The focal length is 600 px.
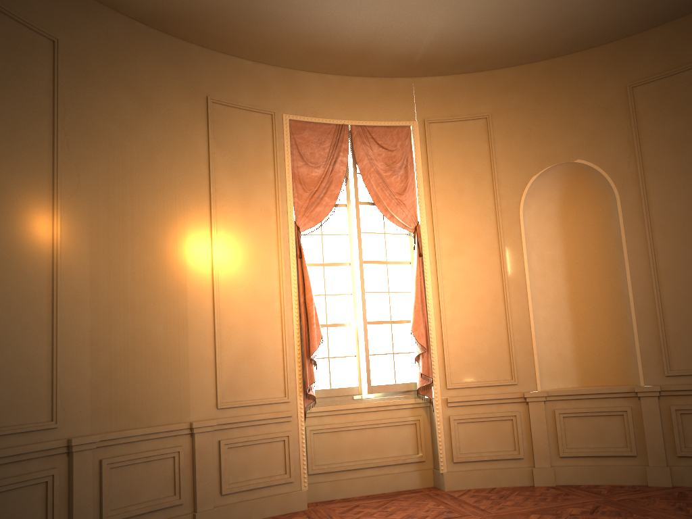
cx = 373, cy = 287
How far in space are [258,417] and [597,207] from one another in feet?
13.1

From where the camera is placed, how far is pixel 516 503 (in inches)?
201

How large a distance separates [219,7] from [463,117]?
264 cm

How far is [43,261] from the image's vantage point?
4096mm

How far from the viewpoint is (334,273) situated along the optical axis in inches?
241

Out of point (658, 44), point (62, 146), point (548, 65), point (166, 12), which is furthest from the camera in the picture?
point (548, 65)

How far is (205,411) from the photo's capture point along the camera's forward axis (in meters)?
5.03

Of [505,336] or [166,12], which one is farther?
[505,336]

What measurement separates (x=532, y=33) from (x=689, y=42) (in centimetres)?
143

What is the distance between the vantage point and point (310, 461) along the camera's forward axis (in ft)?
18.8

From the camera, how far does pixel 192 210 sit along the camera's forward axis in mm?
5219

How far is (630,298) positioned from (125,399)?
4508 mm

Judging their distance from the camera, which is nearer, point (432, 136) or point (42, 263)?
point (42, 263)

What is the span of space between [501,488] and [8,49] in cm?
536

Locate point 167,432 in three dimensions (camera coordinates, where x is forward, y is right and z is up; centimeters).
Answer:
(474, -163, -115)

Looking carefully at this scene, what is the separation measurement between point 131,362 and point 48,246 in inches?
41.2

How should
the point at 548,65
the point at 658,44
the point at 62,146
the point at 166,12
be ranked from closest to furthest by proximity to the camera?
the point at 62,146, the point at 166,12, the point at 658,44, the point at 548,65

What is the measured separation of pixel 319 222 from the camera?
19.5 feet

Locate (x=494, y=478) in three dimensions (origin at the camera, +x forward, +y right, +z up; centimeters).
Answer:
(580, 117, -185)

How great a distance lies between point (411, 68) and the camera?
6.21m

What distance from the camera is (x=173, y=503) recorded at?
4.69 m

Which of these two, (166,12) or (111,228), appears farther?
(166,12)

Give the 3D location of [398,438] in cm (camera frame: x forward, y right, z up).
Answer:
(604, 25, -153)
